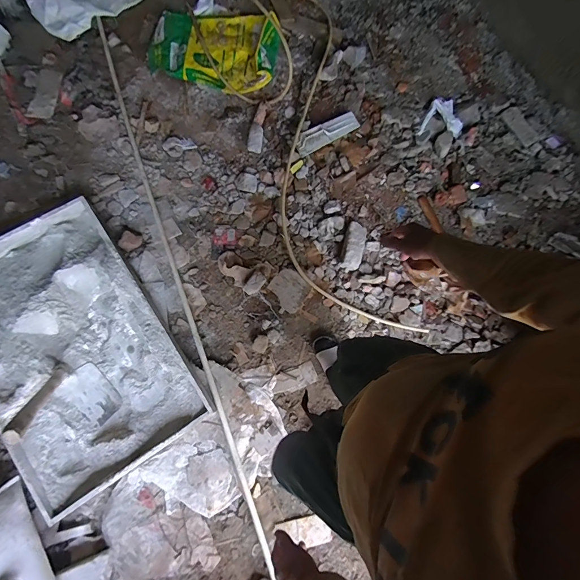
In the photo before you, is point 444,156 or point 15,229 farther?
point 444,156

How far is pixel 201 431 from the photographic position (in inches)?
48.16

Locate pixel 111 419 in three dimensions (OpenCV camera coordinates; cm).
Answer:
(-64.2, 46.5, 122.5)

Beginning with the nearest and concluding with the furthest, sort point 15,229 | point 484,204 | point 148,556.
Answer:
point 148,556 < point 15,229 < point 484,204

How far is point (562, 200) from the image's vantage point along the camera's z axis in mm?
1485

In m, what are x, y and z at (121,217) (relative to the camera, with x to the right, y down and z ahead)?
(-0.712, -0.305, 1.446)

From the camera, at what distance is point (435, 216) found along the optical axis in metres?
1.426

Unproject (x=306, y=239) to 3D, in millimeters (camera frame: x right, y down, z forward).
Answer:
(69, -209, 1414)

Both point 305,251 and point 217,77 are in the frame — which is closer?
point 305,251

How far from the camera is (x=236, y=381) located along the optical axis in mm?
1289

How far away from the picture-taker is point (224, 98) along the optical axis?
5.219 feet

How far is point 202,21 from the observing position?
5.360 ft

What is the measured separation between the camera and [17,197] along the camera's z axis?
58.10 inches

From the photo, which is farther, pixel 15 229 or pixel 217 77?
pixel 217 77

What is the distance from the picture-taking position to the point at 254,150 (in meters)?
1.508

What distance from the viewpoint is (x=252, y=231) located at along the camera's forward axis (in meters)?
1.424

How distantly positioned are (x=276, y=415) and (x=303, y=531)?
1.274 feet

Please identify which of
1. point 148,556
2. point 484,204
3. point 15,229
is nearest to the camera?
point 148,556

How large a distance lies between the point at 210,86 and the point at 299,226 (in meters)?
0.807

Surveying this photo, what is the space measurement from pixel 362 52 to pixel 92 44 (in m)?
1.298

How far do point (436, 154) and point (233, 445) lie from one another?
146.0 cm

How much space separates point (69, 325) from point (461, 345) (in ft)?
4.784

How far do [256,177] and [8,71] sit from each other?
1.319 m
